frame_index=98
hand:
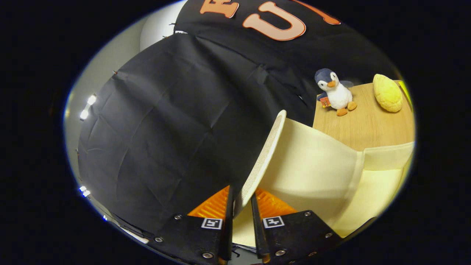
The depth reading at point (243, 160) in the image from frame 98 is 28.8 in.
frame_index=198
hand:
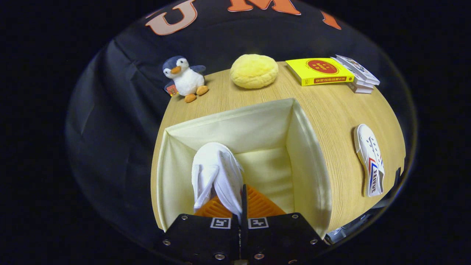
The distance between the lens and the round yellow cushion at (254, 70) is 11.7 in.
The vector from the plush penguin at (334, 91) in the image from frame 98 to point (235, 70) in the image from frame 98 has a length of 24.0 in.
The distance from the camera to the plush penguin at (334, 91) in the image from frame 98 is 12.7 in.
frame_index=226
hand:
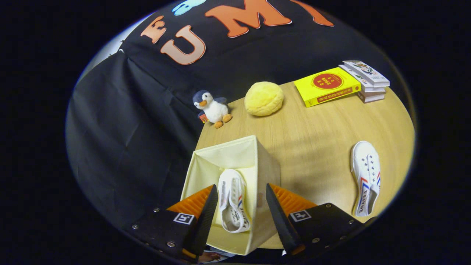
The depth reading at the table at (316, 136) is 12.3 in.
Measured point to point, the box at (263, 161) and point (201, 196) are 5.1 in apart.
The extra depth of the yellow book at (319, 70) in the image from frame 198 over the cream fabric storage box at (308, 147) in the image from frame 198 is 7.5 in.
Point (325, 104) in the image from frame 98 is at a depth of 15.5 in.
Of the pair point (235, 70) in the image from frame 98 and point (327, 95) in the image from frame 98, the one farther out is point (235, 70) in the image from frame 98.
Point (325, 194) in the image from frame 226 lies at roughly 8.2 in from the camera.
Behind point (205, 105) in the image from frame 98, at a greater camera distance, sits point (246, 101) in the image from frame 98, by 3.9 in.
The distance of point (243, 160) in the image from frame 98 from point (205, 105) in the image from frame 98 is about 17.1 in.
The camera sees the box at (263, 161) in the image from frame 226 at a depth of 8.2 in.
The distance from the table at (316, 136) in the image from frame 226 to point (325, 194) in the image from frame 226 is 7.7 in.
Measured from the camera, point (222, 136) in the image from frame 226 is 21.5 in away.
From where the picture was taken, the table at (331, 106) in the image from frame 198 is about 11.3 in away.
